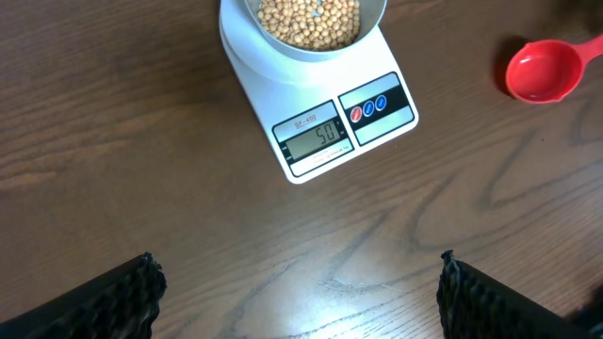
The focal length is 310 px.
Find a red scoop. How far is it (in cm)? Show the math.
Position in the image: (545, 71)
Opposite edges: (553, 41), (557, 101)
Size in pixels = sqrt((557 - 553)^2 + (101 - 41)^2) = 60 px
Physical size: about 6.6 cm
Distance from the camera = focal length * physical size / size in pixels = 310 * 6.6 / 60 = 34.1 cm
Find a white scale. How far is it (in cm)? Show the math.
Position in the image: (334, 104)
Opposite edges: (249, 98), (382, 34)
Size in pixels = sqrt((382 - 249)^2 + (98 - 34)^2) = 148 px
Physical size: about 15.1 cm
Distance from the camera = focal length * physical size / size in pixels = 310 * 15.1 / 148 = 31.6 cm
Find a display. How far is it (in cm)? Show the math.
Position in the image: (321, 136)
Opposite edges: (290, 150), (336, 129)
Size in pixels = sqrt((336 - 290)^2 + (150 - 129)^2) = 51 px
Physical size: about 5.1 cm
Distance from the camera = focal length * physical size / size in pixels = 310 * 5.1 / 51 = 31.0 cm
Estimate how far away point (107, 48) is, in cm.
30.3
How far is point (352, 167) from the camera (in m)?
0.323
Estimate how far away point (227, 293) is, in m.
0.300
